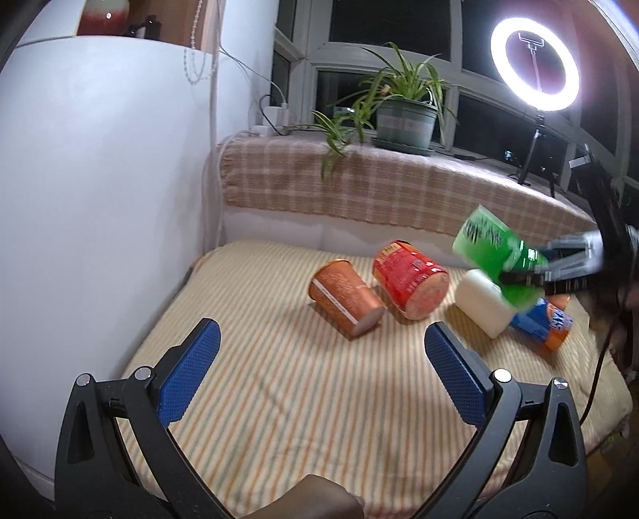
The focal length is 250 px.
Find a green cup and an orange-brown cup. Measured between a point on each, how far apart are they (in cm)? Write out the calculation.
Green cup: at (491, 250), depth: about 21.3 cm
Orange-brown cup: at (346, 296), depth: about 29.0 cm
Difference across the image: about 15.9 cm
Depth difference = 29.0 - 21.3 = 7.7 cm
Total distance = sqrt(difference across the image^2 + depth difference^2) = sqrt(15.9^2 + 7.7^2) = 17.7 cm
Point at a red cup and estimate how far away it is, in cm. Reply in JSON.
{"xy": [409, 278], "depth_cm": 30.0}
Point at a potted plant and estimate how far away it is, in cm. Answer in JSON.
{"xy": [405, 116], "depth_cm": 43.8}
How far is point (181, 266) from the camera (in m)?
0.414
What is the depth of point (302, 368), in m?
0.255
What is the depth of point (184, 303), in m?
0.323
